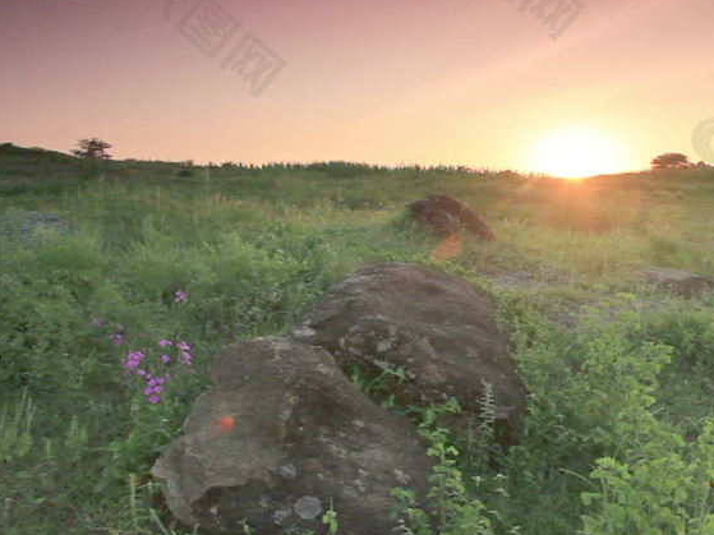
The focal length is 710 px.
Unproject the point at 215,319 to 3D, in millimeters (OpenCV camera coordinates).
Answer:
(-1311, 493, 6683)

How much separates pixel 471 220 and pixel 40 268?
7.19 metres

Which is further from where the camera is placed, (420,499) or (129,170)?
(129,170)

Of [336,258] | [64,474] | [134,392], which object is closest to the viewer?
[64,474]

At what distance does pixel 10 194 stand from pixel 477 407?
19731mm

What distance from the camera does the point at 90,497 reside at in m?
4.25

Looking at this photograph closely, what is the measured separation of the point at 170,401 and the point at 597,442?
293 cm

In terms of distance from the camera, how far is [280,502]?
360 cm

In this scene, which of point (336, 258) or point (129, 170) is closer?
point (336, 258)

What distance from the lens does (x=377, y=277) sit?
615 centimetres

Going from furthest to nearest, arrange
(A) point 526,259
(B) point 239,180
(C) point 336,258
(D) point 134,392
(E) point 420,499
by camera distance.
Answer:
(B) point 239,180
(A) point 526,259
(C) point 336,258
(D) point 134,392
(E) point 420,499

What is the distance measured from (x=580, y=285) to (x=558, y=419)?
4.18 m

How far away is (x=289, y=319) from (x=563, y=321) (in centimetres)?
294

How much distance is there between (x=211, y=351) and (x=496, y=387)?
2.46 metres

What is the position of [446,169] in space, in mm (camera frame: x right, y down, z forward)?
(4253, -4618, 33253)

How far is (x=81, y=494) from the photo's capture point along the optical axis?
4.26m

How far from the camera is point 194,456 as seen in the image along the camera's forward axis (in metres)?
3.88

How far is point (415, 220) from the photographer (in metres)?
12.1

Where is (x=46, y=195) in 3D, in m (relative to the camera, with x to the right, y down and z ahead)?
(-8.37, -1.92, 19.88)

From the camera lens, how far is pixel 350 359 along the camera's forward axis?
16.6ft

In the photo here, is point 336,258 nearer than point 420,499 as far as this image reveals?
No

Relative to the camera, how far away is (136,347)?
5.93m

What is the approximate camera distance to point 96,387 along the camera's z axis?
18.1 feet
